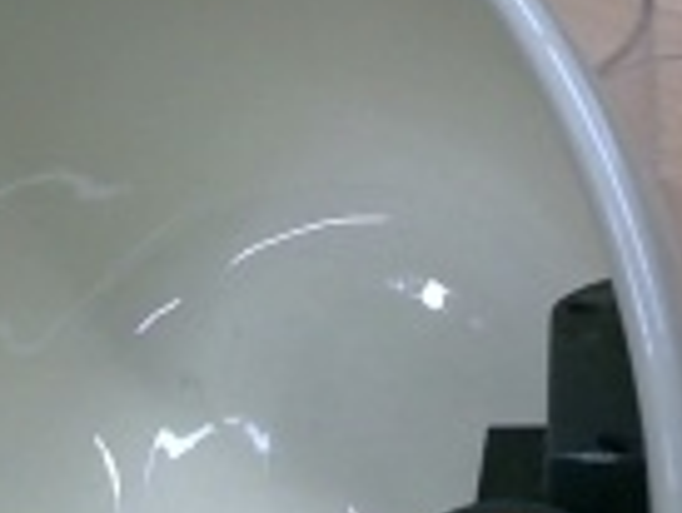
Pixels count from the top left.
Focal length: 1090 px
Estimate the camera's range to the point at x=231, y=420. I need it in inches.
Maybe 7.2 inches.
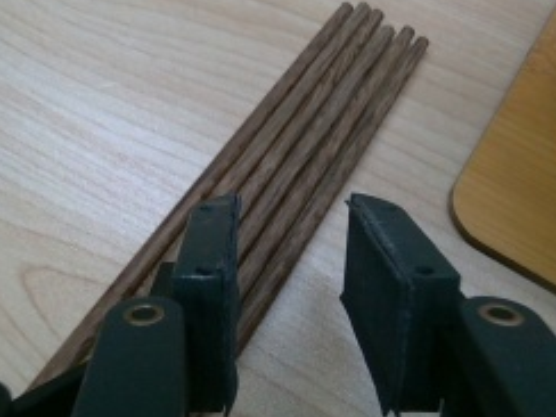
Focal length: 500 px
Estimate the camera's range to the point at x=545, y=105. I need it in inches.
Maybe 6.1 inches.
